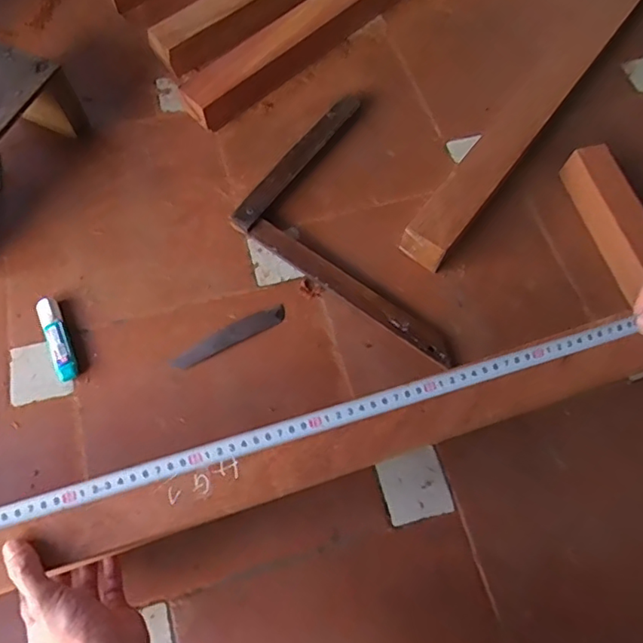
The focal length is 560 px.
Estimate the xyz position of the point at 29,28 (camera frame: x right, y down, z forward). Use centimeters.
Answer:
(-45.8, -46.1, 82.4)

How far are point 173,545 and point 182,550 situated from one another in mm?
10

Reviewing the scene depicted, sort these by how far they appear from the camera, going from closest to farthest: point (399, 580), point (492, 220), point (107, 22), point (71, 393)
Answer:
point (399, 580) < point (71, 393) < point (492, 220) < point (107, 22)

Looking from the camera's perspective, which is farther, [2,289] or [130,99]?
[130,99]

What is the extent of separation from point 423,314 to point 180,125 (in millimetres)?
429

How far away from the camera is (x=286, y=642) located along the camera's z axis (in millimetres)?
546

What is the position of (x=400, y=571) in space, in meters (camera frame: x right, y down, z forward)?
(0.077, 0.245, 0.570)

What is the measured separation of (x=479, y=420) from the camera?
53.5cm

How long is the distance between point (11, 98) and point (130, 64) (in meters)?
0.23

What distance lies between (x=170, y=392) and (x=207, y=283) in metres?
0.14

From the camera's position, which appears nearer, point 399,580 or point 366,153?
point 399,580

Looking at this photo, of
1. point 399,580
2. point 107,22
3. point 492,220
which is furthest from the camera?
point 107,22

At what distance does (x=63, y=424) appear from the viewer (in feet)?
2.02

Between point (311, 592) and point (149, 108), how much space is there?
0.66 meters

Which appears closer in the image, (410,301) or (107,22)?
(410,301)

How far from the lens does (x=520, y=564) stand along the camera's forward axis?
58.7 cm

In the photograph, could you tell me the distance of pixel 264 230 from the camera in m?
0.70

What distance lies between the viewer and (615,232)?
0.69 metres

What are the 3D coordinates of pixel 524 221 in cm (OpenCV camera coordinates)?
(26.5, -13.3, 73.6)

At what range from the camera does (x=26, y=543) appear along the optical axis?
0.47 m

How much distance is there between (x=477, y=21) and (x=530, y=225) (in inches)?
14.48

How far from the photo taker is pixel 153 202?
0.71m

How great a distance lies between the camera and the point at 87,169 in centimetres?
73.3
